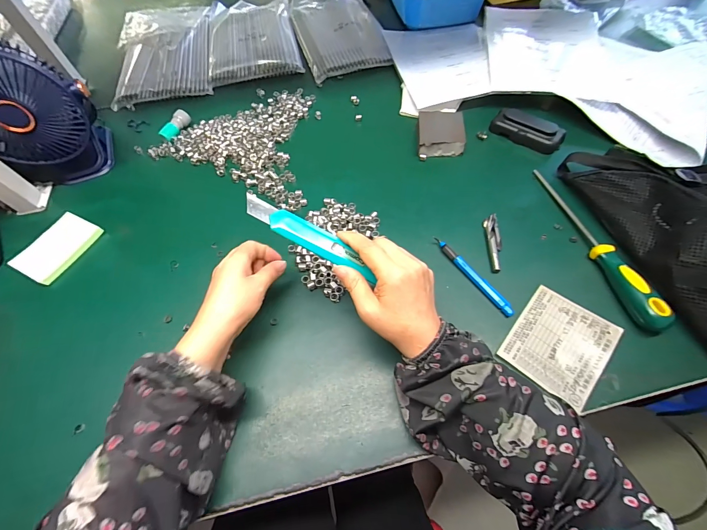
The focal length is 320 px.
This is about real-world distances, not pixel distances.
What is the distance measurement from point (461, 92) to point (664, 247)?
37.3 centimetres

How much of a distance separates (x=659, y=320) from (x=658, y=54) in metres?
0.583

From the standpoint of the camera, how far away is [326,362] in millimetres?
343

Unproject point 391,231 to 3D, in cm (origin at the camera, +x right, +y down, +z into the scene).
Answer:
(5.1, -4.5, 42.5)

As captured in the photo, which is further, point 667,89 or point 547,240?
point 667,89

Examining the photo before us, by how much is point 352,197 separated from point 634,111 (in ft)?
1.564

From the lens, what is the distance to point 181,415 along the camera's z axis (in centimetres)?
25.0

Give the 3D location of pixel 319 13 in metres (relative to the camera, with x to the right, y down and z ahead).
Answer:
(-0.078, -0.582, 0.730)

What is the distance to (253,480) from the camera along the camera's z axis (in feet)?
0.952

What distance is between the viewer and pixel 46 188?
0.505m

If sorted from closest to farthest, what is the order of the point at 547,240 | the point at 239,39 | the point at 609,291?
the point at 609,291 < the point at 547,240 < the point at 239,39

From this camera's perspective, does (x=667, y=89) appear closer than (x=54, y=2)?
Yes

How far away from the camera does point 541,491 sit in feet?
0.804

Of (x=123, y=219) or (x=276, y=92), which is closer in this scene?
(x=123, y=219)

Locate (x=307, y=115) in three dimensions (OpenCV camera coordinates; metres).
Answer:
(-0.083, -0.267, 0.564)

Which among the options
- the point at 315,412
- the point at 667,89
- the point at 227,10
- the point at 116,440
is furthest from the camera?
the point at 227,10

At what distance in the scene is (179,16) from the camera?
2.388 feet

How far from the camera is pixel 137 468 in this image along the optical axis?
8.96 inches

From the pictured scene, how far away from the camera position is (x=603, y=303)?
1.213ft

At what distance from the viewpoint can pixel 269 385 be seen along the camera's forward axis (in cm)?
33.4

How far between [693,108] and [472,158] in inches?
14.04

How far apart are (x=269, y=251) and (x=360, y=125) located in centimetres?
32.0

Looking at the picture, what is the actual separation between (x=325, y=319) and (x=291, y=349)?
0.165 ft
